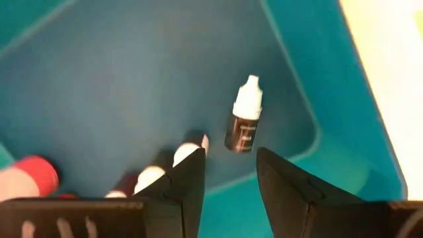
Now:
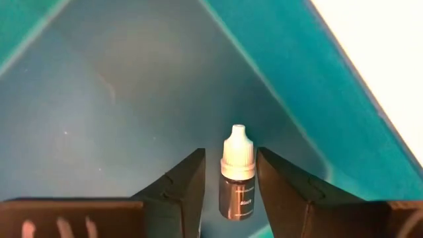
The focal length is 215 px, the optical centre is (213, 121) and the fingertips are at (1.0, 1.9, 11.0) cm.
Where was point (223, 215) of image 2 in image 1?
[227, 147]
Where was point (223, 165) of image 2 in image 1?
[235, 106]
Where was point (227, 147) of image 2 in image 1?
[240, 92]
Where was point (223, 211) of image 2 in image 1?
[228, 145]
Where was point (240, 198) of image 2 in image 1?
[243, 133]
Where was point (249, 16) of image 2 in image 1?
out of view
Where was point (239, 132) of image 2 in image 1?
[254, 80]
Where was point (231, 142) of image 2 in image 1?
[244, 89]
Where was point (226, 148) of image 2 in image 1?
[239, 93]
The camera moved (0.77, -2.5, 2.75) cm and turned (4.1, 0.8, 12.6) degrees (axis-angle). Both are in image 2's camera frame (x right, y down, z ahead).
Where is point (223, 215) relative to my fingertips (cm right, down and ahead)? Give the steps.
In image 1: (227, 147)
Lens distortion: small
Without the rotation = (227, 147) rotated by (-4.1, -0.8, -12.6) degrees = (231, 159)
Shift in y = 159 − 215 = -56 px
Pixels from centre = 159 − 121 = 38 px
Depth = (focal length × move down − pixels from centre × move ahead) ÷ shift = (215 × (-2.5) − 38 × 2.75) ÷ (-56) = (-537.5 − 104.5) ÷ (-56) = -642 ÷ (-56) = 11.5 cm
Right of the camera = (x − centre x) × depth ÷ focal length = (223 − 213) × 11.5 ÷ 215 = 0.5 cm
Down from the camera = (y − centre y) × depth ÷ focal length = (215 − 121) × 11.5 ÷ 215 = 5.0 cm
From the fingertips = (right, down, depth) − fingertips = (0.5, 5.0, 11.5) − (1.0, 1.9, 11.0) = (-0.5, 3.1, 0.5) cm
Between the fingers? no
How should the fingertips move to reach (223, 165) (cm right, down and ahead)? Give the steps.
In image 1: (235, 106)
Lens distortion: small
Without the rotation = (235, 106) rotated by (-4.1, -0.8, -12.6) degrees = (230, 117)
Shift in y = 117 − 165 = -48 px
Pixels from centre = 117 − 121 = -4 px
Depth = (focal length × move down − pixels from centre × move ahead) ÷ shift = (215 × (-2.5) − (-4) × 2.75) ÷ (-48) = (-537.5 − (-11)) ÷ (-48) = -526.5 ÷ (-48) = 11.0 cm
Right of the camera = (x − centre x) × depth ÷ focal length = (223 − 213) × 11.0 ÷ 215 = 0.5 cm
Down from the camera = (y − centre y) × depth ÷ focal length = (165 − 121) × 11.0 ÷ 215 = 2.3 cm
From the fingertips = (right, down, depth) − fingertips = (0.5, 2.3, 11.0) − (1.0, 1.9, 11.0) = (-0.5, 0.4, 0.0) cm
Between the fingers? yes
